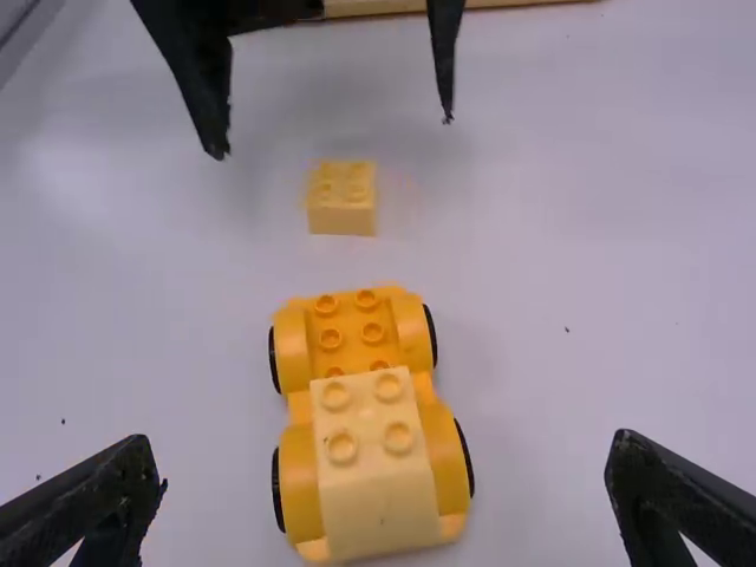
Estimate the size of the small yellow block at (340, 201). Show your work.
Physical span ≈ 3.9 cm
Edges: (340, 161), (340, 234)
Span in the image = 234 - 161 = 73 px
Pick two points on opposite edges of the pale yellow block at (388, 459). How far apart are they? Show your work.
Physical span ≈ 3.1 cm
Edges: (318, 472), (427, 453)
Span in the image = √((427 - 318)² + (472 - 453)²) = 111 px
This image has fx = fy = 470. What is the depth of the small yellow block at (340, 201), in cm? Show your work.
Depth = focal length · physical span / span in the image = 470 · 3.9 / 73 = 25.1 cm
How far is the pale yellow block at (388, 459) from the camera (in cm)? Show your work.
Depth = focal length · physical span / span in the image = 470 · 3.1 / 111 = 13.1 cm
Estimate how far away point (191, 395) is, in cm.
18.5
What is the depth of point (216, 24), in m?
0.214
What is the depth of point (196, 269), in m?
0.226
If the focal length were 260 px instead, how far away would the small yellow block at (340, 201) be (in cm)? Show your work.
Depth = focal length · physical span / span in the image = 260 · 3.9 / 73 = 13.9 cm
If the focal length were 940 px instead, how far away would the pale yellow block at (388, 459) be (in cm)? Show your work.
Depth = focal length · physical span / span in the image = 940 · 3.1 / 111 = 26.3 cm
